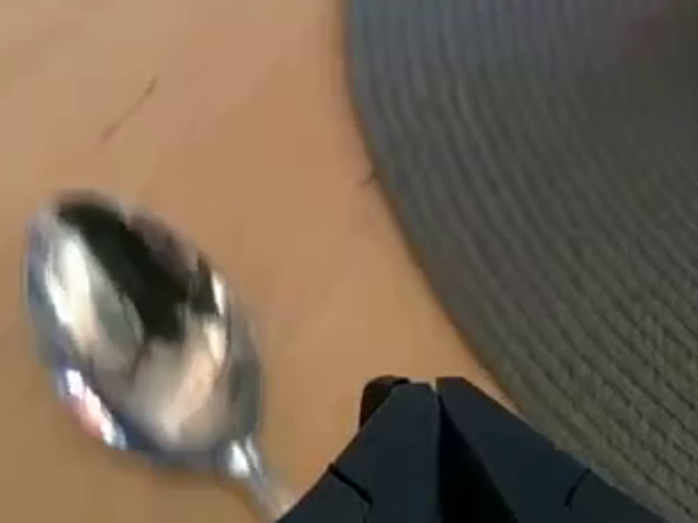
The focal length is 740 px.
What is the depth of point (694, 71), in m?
0.222
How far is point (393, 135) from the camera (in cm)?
19.2
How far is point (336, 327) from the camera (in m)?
0.166
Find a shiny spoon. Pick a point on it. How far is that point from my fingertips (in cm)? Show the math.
Where the fingertips would meet: at (410, 413), depth ≈ 11.0 cm
Shiny spoon: at (142, 348), depth ≈ 15.1 cm
Forward = object depth - fingertip depth = 15.1 - 11.0 = 4.1 cm
Right of the fingertips ≈ -5.1 cm
Down from the fingertips ≈ -0.6 cm
Total distance = √(forward² + right² + down²) = √(4.1² + (-5.1)² + (-0.6)²) = 6.6 cm
